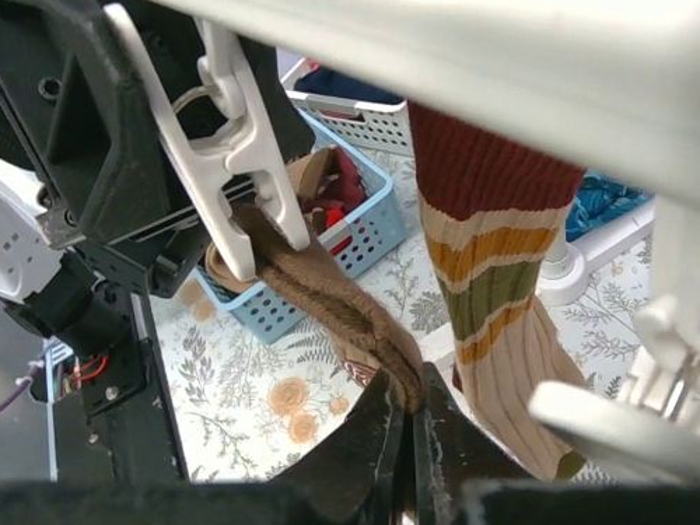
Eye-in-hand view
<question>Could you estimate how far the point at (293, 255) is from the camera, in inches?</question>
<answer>5.0 inches</answer>
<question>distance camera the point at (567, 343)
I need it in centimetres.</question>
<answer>51.2 centimetres</answer>
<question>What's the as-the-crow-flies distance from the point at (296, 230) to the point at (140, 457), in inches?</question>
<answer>21.9 inches</answer>
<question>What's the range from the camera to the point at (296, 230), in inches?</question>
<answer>5.0 inches</answer>
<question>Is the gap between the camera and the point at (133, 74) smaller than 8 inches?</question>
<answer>yes</answer>
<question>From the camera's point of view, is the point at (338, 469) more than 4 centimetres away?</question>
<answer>yes</answer>
